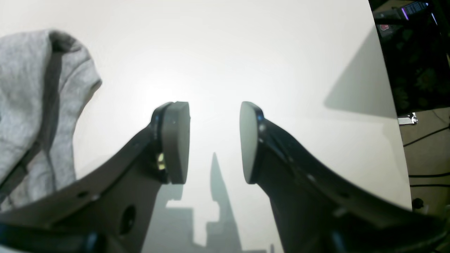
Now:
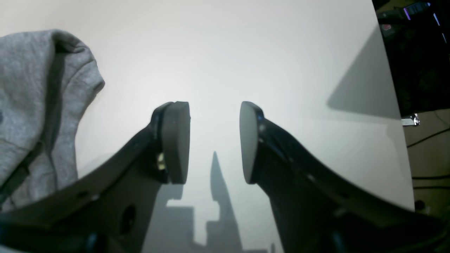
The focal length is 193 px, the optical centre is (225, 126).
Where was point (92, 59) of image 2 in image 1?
[89, 58]
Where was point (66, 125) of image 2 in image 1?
[64, 124]
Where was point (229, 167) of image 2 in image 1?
[228, 167]
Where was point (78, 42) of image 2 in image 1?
[74, 41]
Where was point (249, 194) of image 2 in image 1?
[248, 194]
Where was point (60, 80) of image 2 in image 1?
[58, 79]
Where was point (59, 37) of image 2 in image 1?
[56, 36]
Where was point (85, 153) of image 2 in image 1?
[83, 152]
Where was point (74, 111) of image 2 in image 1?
[72, 110]
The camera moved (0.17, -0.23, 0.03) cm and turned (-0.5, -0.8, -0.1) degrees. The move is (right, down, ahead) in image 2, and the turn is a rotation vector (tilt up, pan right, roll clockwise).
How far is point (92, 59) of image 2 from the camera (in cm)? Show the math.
In image 1: (89, 58)
Lens distortion: small
Without the rotation = (89, 58) rotated by (0.5, 0.8, 0.1) degrees = (93, 57)
Parallax in y = 57 - 59 = -2 px, too small to triangulate
Depth ≈ 18.2 cm
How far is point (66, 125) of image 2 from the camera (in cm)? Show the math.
In image 1: (64, 124)
Lens distortion: small
Without the rotation = (64, 124) rotated by (0.5, 0.8, 0.1) degrees = (69, 122)
Parallax in x = 69 - 66 = 3 px, too small to triangulate
Depth ≈ 16.7 cm
